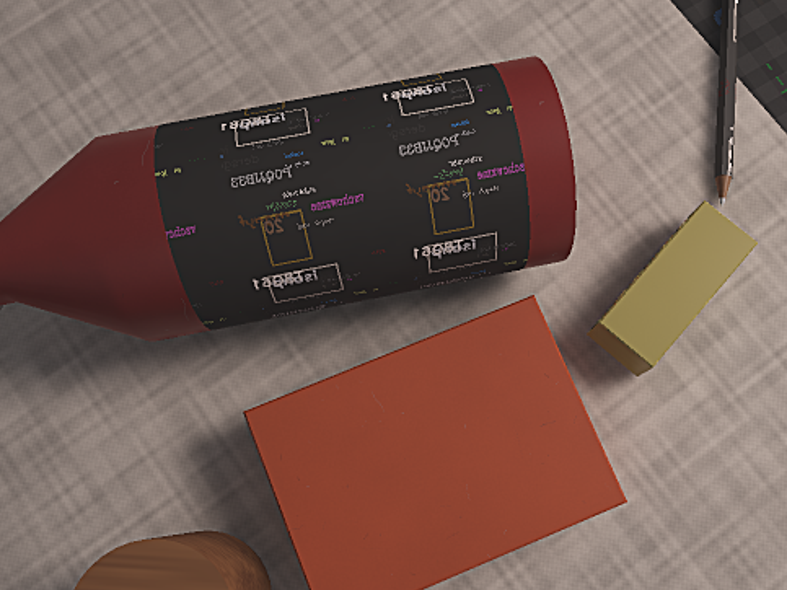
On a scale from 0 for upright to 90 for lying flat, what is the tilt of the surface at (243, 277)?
roughly 38°
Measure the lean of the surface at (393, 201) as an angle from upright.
roughly 62°
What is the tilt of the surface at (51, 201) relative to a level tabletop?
roughly 31°
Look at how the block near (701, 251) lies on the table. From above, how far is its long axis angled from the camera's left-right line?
roughly 48°
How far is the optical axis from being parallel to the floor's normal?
roughly 15°
